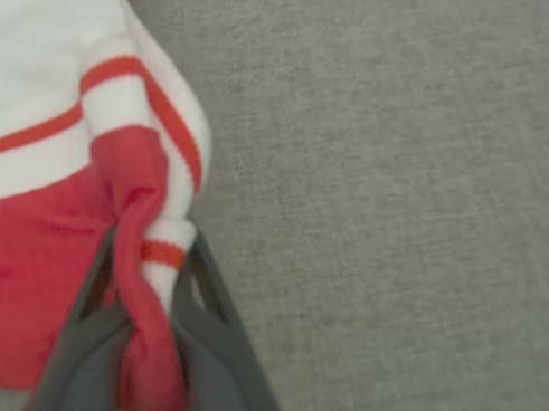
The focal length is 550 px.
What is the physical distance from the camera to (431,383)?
0.141 metres

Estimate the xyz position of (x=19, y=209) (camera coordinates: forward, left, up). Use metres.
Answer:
(0.124, 0.062, -0.001)

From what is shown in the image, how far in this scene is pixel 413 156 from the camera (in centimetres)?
15.7

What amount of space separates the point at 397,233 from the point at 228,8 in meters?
0.082

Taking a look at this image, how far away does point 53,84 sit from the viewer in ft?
0.438

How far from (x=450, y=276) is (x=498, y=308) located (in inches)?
0.53

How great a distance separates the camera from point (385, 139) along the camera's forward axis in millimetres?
158

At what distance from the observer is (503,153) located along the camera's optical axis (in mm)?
160

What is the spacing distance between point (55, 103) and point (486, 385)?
12.7 centimetres

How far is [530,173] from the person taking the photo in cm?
15.9

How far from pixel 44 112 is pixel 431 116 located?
4.11 inches

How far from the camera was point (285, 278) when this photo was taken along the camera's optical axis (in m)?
0.144

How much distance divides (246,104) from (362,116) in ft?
0.105

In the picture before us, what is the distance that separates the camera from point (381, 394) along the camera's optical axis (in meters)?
0.139

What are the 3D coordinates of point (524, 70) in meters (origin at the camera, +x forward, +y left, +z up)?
(0.169, -0.068, 0.038)

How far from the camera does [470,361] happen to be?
144 millimetres

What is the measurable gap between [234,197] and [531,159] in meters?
0.079

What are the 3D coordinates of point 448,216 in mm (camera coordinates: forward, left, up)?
(153, -44, -3)
